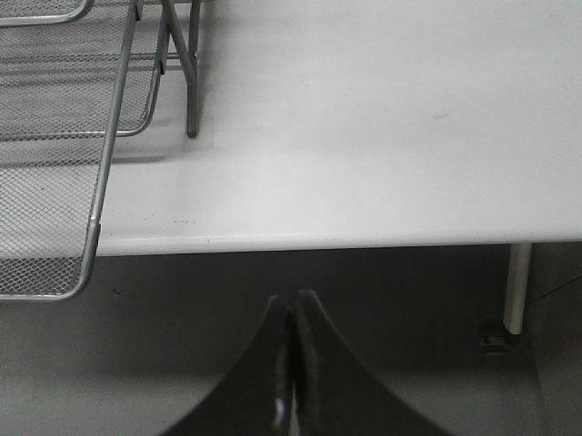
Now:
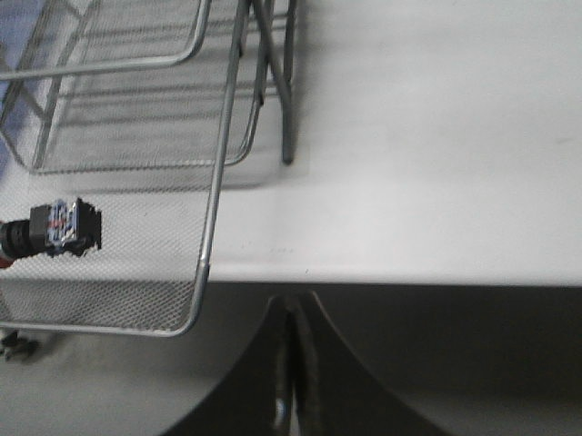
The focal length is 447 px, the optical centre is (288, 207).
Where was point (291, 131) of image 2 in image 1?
[195, 104]
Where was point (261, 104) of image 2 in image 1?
[162, 73]
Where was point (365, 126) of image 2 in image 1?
[268, 101]
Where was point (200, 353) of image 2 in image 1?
[112, 346]
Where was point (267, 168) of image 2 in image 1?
[171, 141]
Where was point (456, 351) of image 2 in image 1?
[364, 327]
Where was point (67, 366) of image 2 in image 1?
out of view
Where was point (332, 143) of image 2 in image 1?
[236, 116]
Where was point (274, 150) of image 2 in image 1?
[178, 123]
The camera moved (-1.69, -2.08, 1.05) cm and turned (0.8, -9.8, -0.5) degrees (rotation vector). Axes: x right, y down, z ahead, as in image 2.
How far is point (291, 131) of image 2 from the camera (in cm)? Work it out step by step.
In image 1: (195, 104)
Lens distortion: small
Corrected for the turn = (195, 104) rotated by (-0.8, 9.8, 0.5) degrees = (274, 112)
Shift in y = 112 - 131 = -19 px
Pixels from centre = 112 - 207 = -95 px
Depth = (focal length * move down - pixels from centre * move ahead) / shift = (447 * (-2.08) - (-95) * 1.05) / (-19) = (-929.76 - (-99.75)) / (-19) = -830.01 / (-19) = 43.7 cm
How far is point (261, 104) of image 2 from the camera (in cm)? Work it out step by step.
In image 1: (162, 73)
Lens distortion: small
Corrected for the turn = (162, 73) rotated by (-0.8, 9.8, 0.5) degrees = (243, 83)
Shift in y = 83 - 104 = -21 px
Pixels from centre = 83 - 207 = -124 px
Depth = (focal length * move down - pixels from centre * move ahead) / shift = (447 * (-2.08) - (-124) * 1.05) / (-21) = (-929.76 - (-130.2)) / (-21) = -799.56 / (-21) = 38.1 cm
